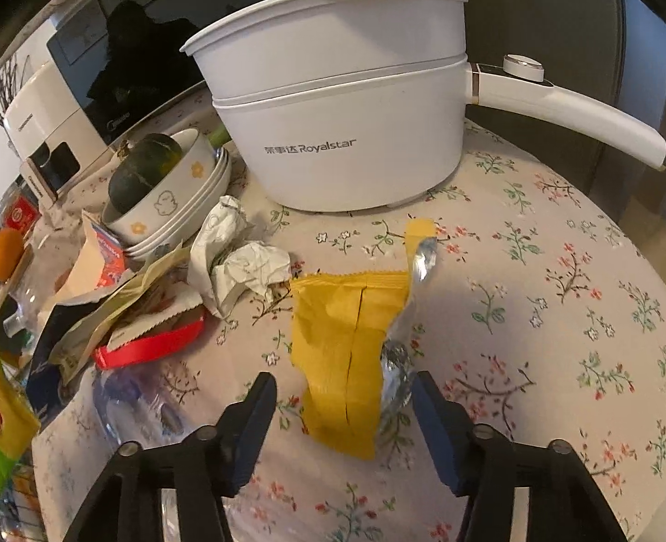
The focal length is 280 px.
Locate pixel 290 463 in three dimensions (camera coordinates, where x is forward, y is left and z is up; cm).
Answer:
(13.1, 2.5, -10.7)

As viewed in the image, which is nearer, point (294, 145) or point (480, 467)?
point (480, 467)

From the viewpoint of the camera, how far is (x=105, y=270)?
0.266 m

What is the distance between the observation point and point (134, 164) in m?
0.219

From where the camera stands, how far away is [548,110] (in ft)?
0.485

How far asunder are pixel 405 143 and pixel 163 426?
268mm

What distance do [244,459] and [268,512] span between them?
0.095 metres

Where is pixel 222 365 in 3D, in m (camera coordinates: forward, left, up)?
(0.180, 0.078, -0.064)

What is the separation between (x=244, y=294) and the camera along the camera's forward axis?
8.35 inches

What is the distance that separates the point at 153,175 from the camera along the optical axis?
8.99 inches

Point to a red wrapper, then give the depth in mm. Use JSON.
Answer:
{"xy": [150, 350], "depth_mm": 154}

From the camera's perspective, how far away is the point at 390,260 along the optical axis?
19.8 centimetres

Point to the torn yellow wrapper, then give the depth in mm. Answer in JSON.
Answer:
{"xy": [344, 345], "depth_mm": 124}

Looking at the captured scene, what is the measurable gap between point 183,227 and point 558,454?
305mm

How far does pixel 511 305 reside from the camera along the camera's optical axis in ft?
0.508

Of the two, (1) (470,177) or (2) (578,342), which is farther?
(1) (470,177)

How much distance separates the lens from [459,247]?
191 millimetres

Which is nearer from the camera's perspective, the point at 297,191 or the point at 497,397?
the point at 497,397

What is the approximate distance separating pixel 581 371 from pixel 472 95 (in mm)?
213

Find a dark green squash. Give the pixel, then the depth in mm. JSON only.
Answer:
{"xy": [141, 165], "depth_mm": 220}
